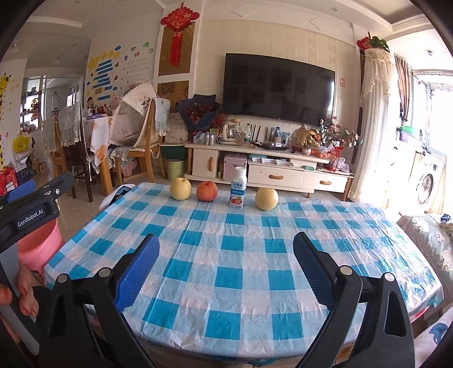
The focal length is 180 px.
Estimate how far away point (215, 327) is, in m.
0.218
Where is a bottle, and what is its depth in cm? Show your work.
Pixel: (239, 179)
Opposite edges: (236, 208), (240, 167)
Apparent size = √((240 - 236)² + (208 - 167)²) = 41 px
True size ≈ 13.9 cm
Distance from the camera = focal length · true size / apparent size = 180 · 13.9 / 41 = 61.0 cm
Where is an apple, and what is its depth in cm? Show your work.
Pixel: (206, 190)
Opposite edges: (196, 191), (217, 191)
Apparent size = 217 - 196 = 21 px
True size ≈ 7.6 cm
Distance from the camera = focal length · true size / apparent size = 180 · 7.6 / 21 = 65.1 cm
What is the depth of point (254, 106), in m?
1.663
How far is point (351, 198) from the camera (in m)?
1.596
